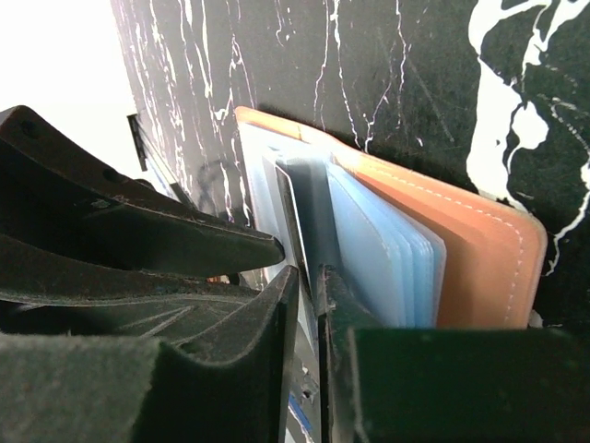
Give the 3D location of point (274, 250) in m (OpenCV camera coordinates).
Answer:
(-0.009, 0.013, 0.187)

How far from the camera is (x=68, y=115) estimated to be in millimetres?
589

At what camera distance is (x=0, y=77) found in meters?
0.53

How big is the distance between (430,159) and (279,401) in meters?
0.08

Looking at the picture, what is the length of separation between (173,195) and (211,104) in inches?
10.96

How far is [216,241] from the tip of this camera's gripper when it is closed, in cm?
5.2

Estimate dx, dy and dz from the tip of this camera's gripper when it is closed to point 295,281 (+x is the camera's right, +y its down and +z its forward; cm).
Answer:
(-0.4, 0.1, -1.4)

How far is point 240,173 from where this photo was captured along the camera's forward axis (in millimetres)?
247

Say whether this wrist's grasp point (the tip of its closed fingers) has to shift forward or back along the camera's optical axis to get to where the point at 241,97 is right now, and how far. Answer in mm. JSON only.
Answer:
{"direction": "forward", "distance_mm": 58}

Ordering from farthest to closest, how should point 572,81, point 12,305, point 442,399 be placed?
point 12,305
point 572,81
point 442,399

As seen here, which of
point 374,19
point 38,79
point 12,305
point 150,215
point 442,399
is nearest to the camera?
point 442,399

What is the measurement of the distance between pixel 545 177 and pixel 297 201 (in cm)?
9.0

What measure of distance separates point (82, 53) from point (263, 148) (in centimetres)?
49.6

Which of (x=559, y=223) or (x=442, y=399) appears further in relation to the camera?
(x=559, y=223)

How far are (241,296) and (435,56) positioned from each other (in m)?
0.11

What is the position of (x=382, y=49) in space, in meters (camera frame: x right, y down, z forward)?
(0.023, -0.046, 0.106)

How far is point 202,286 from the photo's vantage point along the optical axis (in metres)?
0.16

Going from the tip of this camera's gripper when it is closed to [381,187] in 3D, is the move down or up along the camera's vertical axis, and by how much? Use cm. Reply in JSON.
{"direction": "up", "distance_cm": 2.9}

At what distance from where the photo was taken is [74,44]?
21.39 inches

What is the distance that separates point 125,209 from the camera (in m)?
0.17

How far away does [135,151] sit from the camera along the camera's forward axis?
666mm

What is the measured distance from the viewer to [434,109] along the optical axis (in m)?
0.10

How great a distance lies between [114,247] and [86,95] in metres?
0.49

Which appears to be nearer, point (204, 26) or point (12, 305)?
point (12, 305)

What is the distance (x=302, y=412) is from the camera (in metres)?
0.29

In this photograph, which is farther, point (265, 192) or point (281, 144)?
point (265, 192)

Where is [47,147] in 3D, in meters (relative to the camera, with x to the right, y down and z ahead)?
(-0.096, -0.029, 0.162)
